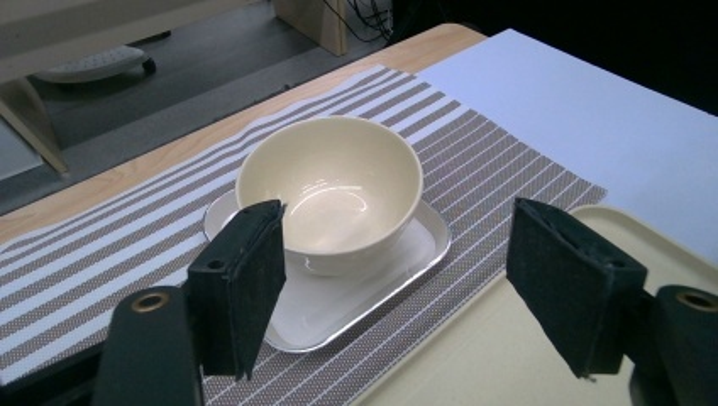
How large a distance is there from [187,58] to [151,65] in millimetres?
160

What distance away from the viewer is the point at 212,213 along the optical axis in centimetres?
29.1

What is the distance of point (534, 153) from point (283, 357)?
0.28m

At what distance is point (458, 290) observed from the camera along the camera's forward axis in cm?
25.8

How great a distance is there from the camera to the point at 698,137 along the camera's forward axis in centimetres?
34.8

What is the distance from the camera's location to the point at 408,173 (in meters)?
0.25

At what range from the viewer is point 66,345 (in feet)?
0.79

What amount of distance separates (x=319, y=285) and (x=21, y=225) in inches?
11.53

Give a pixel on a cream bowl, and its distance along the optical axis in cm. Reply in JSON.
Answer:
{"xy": [332, 188], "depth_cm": 30.1}

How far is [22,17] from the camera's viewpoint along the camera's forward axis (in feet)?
3.11

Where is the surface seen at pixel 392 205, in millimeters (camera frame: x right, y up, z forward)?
(24, -2, 277)

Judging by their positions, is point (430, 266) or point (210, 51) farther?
point (210, 51)

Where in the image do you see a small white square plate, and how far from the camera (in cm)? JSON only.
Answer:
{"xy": [339, 305], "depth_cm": 25.1}

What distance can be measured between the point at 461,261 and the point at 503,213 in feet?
0.20

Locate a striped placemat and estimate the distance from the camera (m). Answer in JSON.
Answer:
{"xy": [508, 159], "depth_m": 0.339}

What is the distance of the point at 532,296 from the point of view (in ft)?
0.29

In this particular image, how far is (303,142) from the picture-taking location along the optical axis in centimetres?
27.7

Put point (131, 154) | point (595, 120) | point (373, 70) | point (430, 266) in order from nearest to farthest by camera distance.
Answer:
1. point (430, 266)
2. point (595, 120)
3. point (373, 70)
4. point (131, 154)

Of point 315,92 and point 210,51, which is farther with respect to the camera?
point 210,51

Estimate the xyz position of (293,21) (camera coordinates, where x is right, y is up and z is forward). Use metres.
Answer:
(-0.331, 0.911, 1.831)
